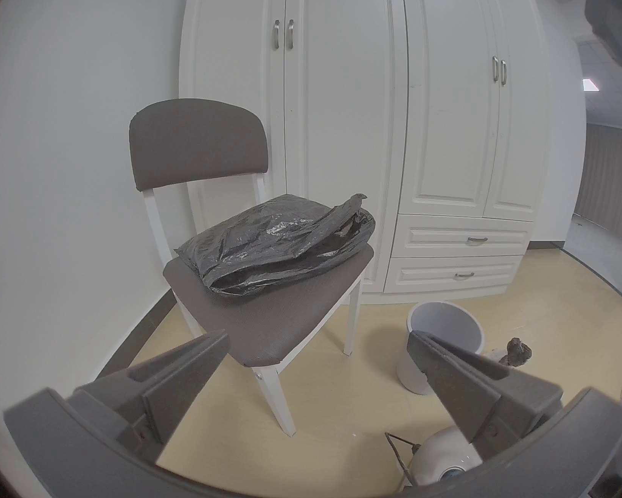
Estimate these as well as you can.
From where the picture was taken, the surface at <268, 368> is about 9.6 inches away.
The surface at <184, 169> appears at a camera distance of 15.4 inches.
The surface at <320, 96> is at a depth of 20.1 inches.
From where the picture was taken, the surface at <178, 151> is about 14.4 inches away.
